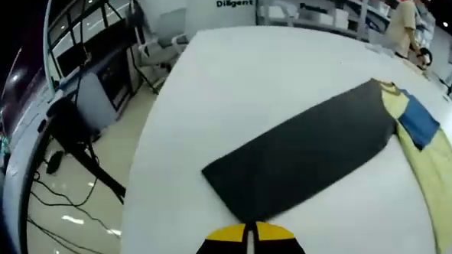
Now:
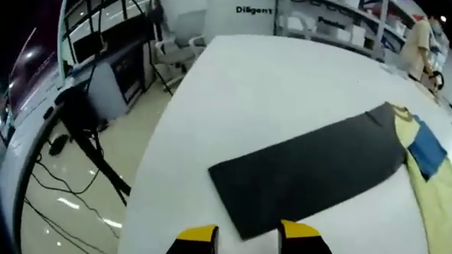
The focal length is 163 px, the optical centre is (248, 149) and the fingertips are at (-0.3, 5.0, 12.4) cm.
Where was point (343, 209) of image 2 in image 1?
[339, 187]
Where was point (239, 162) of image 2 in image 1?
[232, 157]
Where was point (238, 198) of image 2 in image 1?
[234, 192]
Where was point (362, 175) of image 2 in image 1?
[353, 151]
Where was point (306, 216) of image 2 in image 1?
[303, 200]
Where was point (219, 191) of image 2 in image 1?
[216, 190]
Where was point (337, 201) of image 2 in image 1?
[333, 181]
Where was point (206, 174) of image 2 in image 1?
[200, 175]
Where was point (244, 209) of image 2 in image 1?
[241, 202]
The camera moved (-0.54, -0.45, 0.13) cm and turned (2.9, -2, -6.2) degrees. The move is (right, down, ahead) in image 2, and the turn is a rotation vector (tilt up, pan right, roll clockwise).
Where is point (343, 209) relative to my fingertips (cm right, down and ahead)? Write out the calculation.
Match in image 1: (339, 187)
Lens distortion: too large to triangulate
Estimated depth ≈ 14.9 cm
Right of the camera ≈ 10.5 cm
Down from the camera ≈ 6.6 cm
From the fingertips = (right, down, depth) − fingertips = (10.5, 6.6, 14.9) − (-0.3, 5.0, 12.4) = (10.8, 1.6, 2.5) cm
Is that point where the fingertips would close? no
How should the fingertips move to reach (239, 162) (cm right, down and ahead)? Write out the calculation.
Match in image 1: (232, 157)
Lens distortion: small
Corrected for the turn = (232, 157) rotated by (-2.9, 2, 6.2) degrees = (236, 164)
Shift in x = 236 − 239 = -3 px, too small to triangulate
Estimated depth ≈ 18.9 cm
Right of the camera = (x − centre x) × depth / focal length = (239 − 248) × 18.9 / 163 = -1.0 cm
Down from the camera = (y − centre y) × depth / focal length = (162 − 149) × 18.9 / 163 = 1.5 cm
From the fingertips = (right, down, depth) − fingertips = (-1.0, 1.5, 18.9) − (-0.3, 5.0, 12.4) = (-0.7, -3.5, 6.5) cm
Is that point where the fingertips would close? no
